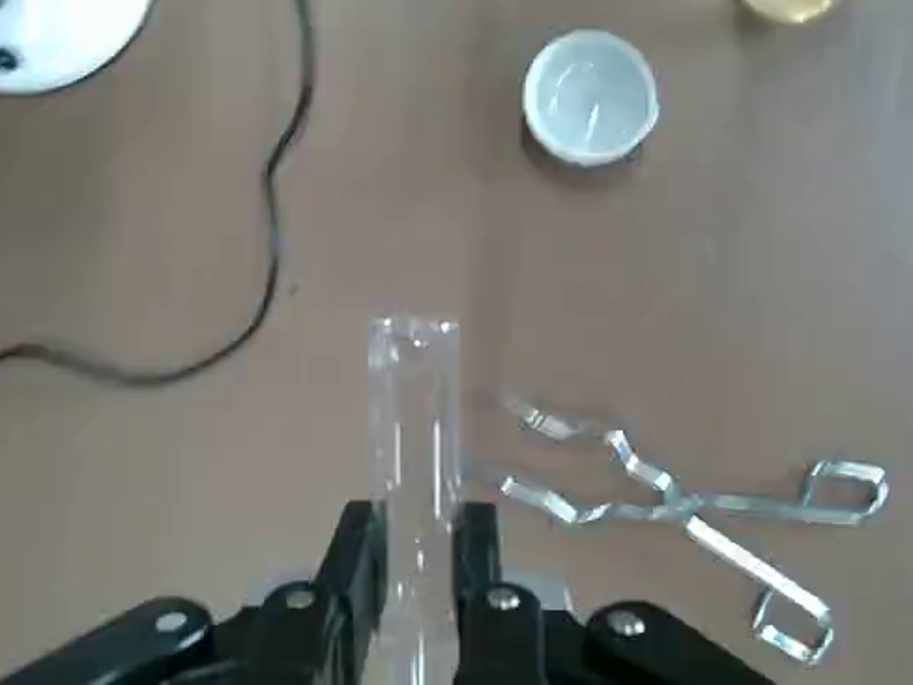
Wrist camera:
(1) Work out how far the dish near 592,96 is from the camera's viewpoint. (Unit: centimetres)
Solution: 37.0
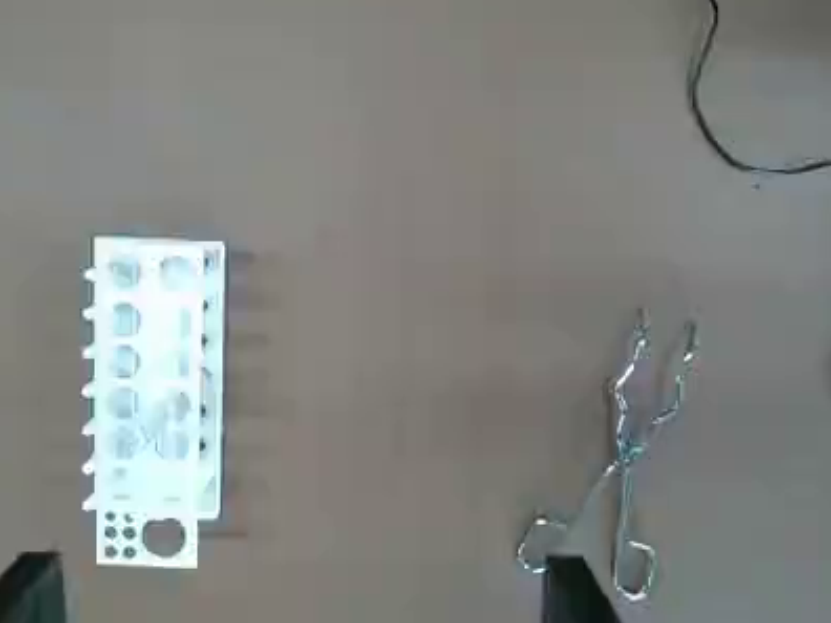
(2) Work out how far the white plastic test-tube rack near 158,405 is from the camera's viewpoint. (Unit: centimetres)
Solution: 54.5
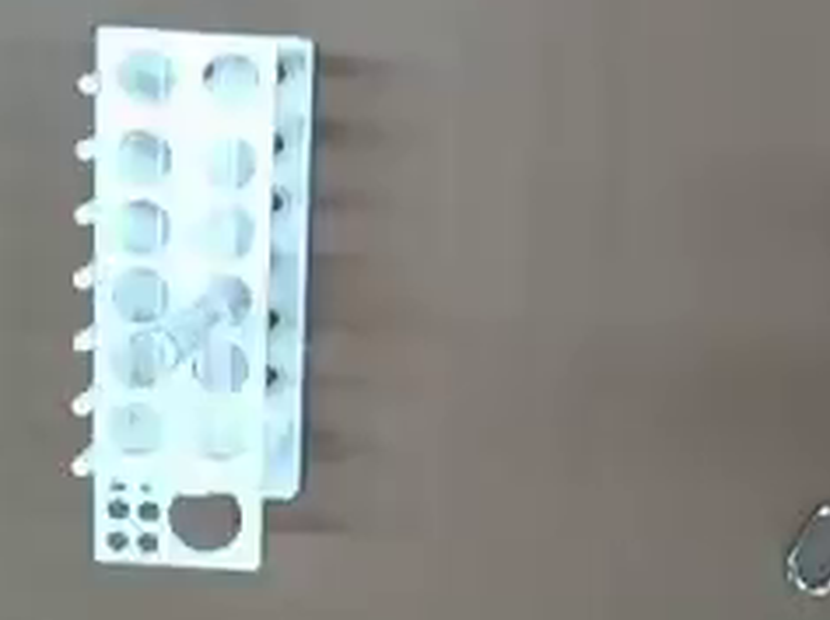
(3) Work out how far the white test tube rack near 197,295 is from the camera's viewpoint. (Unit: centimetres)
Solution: 54.9
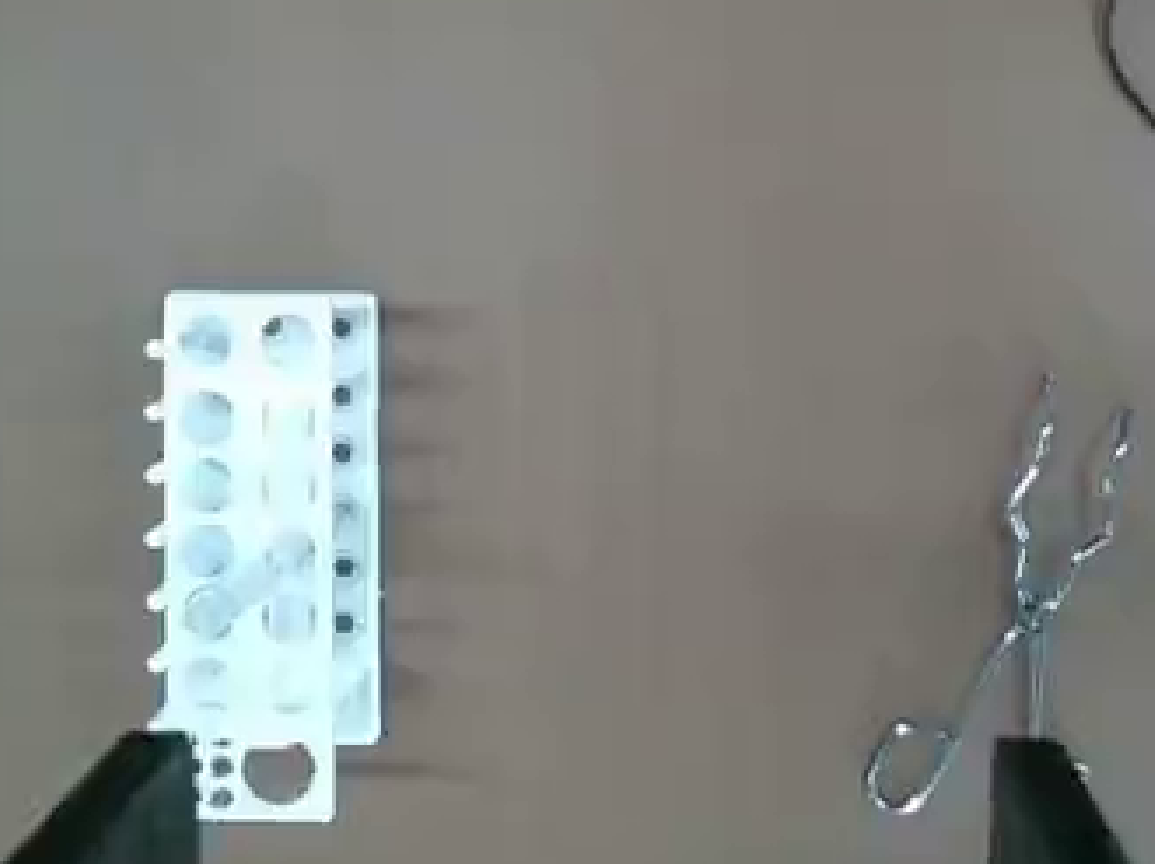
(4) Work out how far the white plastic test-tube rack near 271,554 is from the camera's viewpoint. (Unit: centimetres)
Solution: 56.5
